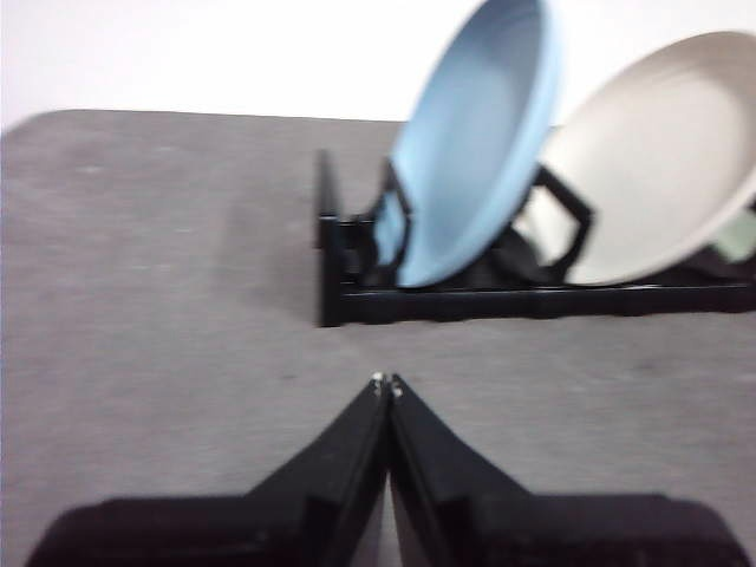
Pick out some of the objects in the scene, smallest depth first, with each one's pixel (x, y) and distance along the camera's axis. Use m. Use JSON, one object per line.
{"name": "light blue plate", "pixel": [464, 162], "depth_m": 0.373}
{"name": "white plate", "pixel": [663, 155], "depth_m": 0.382}
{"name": "black dish rack", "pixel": [507, 279], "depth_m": 0.392}

